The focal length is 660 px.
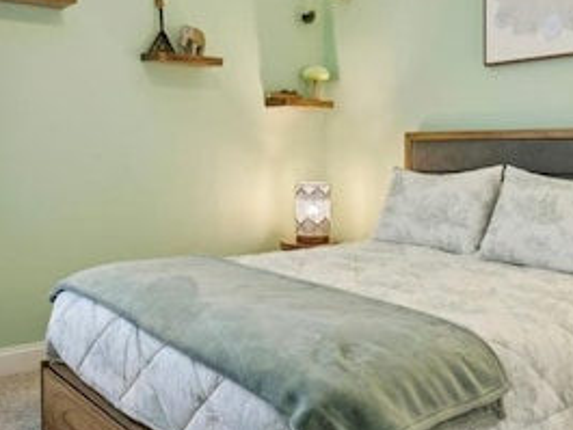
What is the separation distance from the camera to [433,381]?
4.94 ft

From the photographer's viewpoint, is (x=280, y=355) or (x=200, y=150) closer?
(x=280, y=355)

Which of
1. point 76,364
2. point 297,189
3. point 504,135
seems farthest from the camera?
point 297,189

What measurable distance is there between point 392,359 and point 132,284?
1022 millimetres

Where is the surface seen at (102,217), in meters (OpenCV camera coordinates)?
(-1.01, 0.00, 3.62)

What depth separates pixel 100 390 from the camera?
2181 millimetres

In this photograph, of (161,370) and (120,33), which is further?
(120,33)

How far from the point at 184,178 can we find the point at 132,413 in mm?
2089

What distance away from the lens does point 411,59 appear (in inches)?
157

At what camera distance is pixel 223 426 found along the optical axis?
1646 mm

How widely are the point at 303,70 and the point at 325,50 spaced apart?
0.24m

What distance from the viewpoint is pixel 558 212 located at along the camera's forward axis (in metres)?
2.71

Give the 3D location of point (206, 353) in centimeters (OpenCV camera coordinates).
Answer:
(-21, 35, 171)

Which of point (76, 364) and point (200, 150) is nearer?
point (76, 364)

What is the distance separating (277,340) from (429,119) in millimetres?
2601

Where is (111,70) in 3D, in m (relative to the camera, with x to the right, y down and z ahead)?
(-0.97, -0.80, 3.56)

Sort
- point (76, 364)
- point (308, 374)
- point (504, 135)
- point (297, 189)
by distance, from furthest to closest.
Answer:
1. point (297, 189)
2. point (504, 135)
3. point (76, 364)
4. point (308, 374)

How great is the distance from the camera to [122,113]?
143 inches

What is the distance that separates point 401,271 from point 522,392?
3.22 feet

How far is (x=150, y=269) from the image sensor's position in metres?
2.39

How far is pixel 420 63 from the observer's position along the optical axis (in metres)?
3.94

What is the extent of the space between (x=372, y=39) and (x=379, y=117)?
1.67 feet

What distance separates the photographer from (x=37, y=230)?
3407 millimetres
